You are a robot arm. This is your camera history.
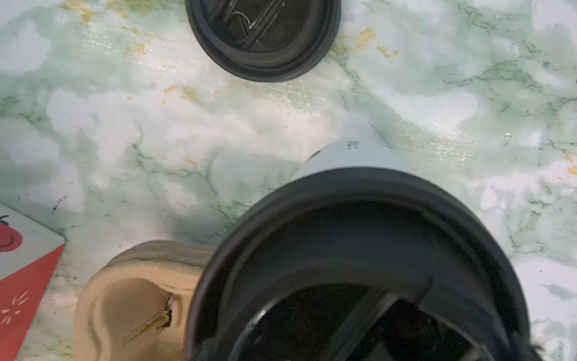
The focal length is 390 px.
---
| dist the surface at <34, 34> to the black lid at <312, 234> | 250 mm. |
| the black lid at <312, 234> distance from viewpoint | 85 mm. |
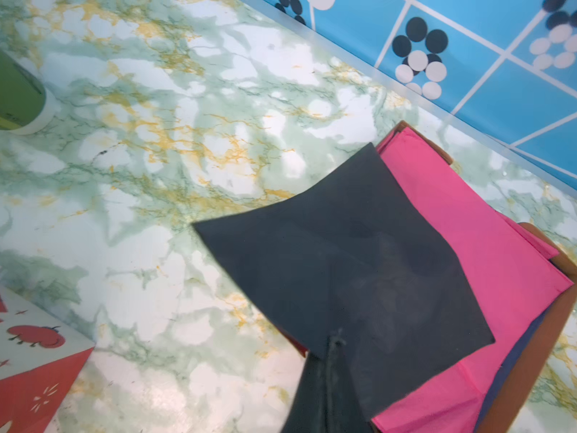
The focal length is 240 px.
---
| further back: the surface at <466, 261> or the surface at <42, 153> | The surface at <42, 153>. |
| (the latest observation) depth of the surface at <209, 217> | 274 mm. |
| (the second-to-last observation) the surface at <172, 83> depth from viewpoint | 251 mm. |
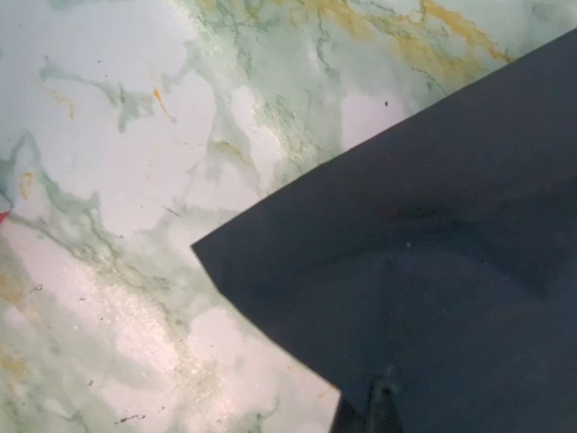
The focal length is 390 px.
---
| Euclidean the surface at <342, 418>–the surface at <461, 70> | 158 mm. |
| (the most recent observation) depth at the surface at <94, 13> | 185 mm. |
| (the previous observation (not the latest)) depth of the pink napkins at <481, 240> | 208 mm. |
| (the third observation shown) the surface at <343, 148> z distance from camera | 186 mm. |
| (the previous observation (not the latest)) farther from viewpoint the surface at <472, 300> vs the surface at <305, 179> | The surface at <305, 179>. |
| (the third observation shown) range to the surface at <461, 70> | 175 mm. |
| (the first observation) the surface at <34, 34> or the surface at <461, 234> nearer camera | The surface at <461, 234>. |
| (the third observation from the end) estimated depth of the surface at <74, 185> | 272 mm. |
